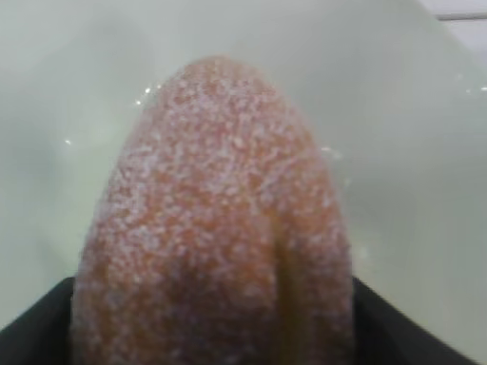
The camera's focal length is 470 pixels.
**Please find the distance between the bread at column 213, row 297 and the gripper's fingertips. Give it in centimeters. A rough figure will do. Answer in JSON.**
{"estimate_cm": 4}

